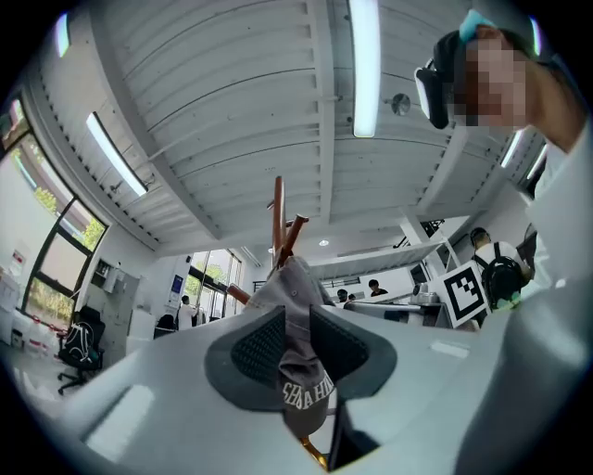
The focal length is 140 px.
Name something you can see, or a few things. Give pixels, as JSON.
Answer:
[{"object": "cap", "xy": [292, 288]}]

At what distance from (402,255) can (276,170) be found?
1.844m

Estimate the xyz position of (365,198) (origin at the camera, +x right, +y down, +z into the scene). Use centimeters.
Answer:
(110.6, -61.2, 208.0)

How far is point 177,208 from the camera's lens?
6.185 ft

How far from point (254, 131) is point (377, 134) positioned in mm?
1371

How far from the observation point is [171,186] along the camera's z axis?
53.91 inches

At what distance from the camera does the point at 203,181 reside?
1.590m

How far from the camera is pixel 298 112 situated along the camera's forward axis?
3.614 ft

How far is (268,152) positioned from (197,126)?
2.708 feet

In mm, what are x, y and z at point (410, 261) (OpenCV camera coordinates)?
(1613, 342, 1645)

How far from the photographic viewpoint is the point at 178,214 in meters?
2.004

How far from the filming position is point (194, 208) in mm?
1786

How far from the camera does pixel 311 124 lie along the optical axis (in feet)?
3.946

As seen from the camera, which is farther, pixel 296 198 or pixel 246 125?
pixel 296 198

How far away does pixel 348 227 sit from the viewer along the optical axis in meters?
2.145

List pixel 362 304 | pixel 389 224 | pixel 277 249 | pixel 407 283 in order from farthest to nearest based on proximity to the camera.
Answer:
pixel 407 283 → pixel 389 224 → pixel 277 249 → pixel 362 304

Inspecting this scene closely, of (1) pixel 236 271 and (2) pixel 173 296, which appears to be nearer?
(2) pixel 173 296

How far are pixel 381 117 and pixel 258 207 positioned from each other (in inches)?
78.29
